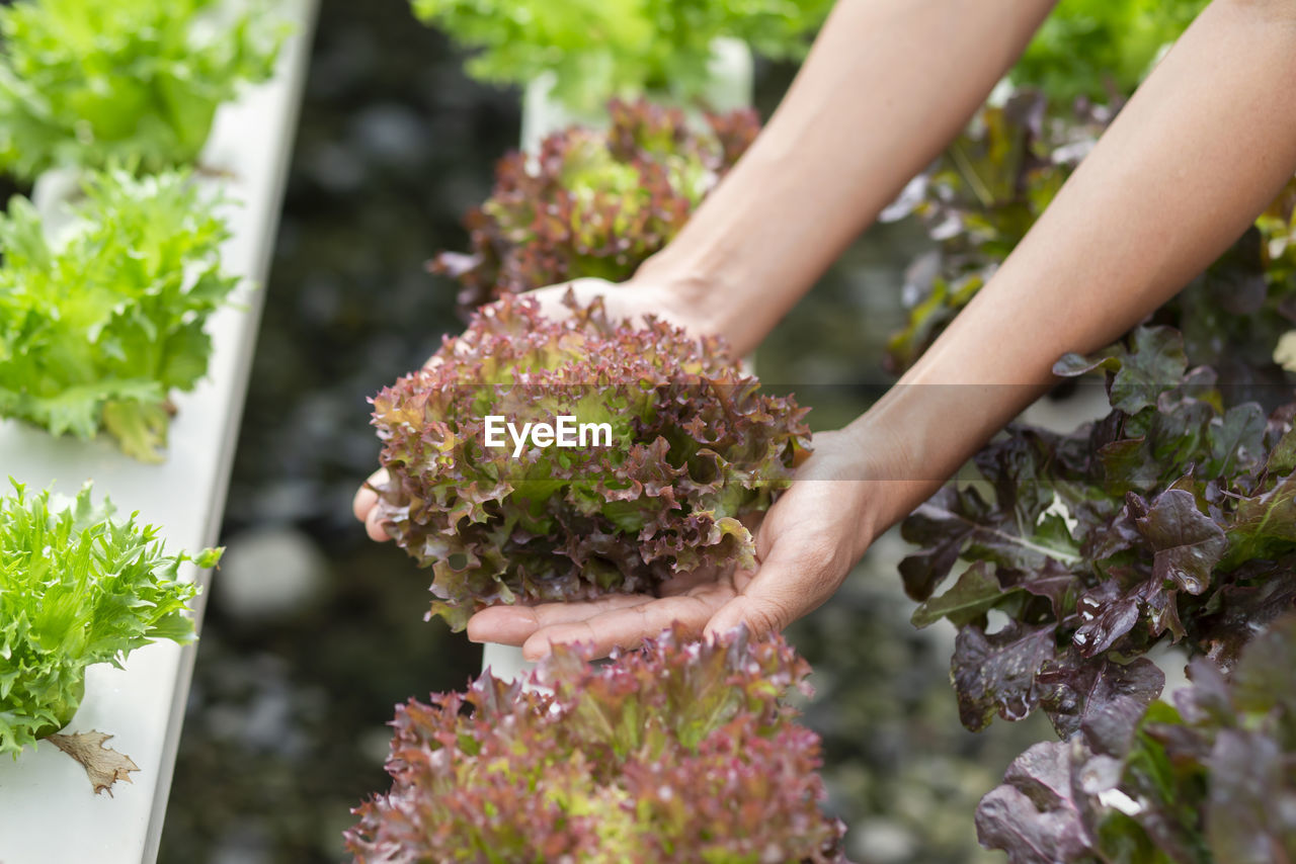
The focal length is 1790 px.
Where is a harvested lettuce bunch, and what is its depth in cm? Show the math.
Position in the image: (590, 488)
Opposite edges: (380, 488), (808, 433)
Size in the image = √((808 - 380)² + (488 - 433)²) = 432 px
Actual size ≈ 18.0 cm
Distance = focal length × actual size / size in the image = 1790 × 18.0 / 432 = 74.6 cm
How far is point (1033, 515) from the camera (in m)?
0.791
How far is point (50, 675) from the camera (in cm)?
69.2
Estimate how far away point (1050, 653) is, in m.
0.743
